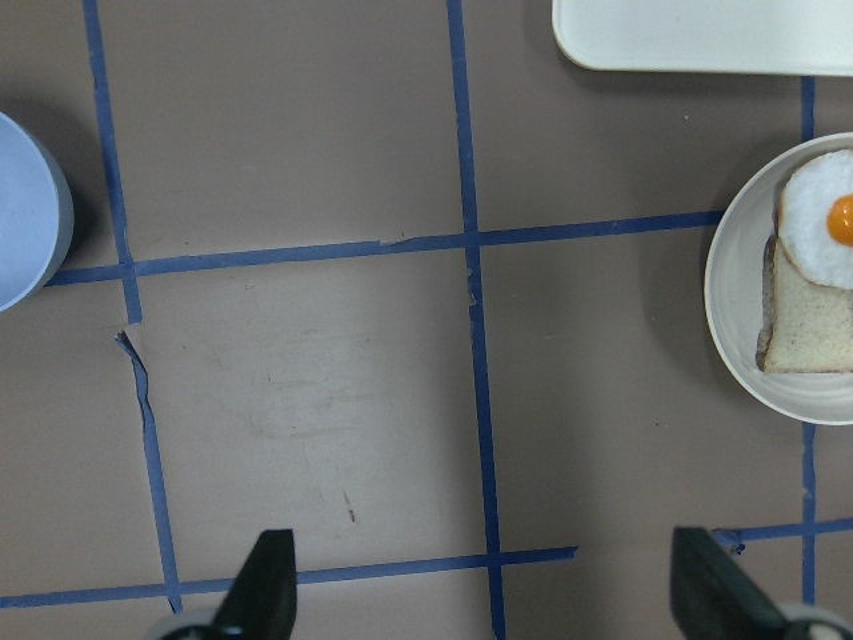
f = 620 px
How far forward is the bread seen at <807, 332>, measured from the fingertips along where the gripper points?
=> Still 0.277 meters.
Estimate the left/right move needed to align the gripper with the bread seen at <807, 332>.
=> Roughly 0.249 meters right for the bread seen at <807, 332>.
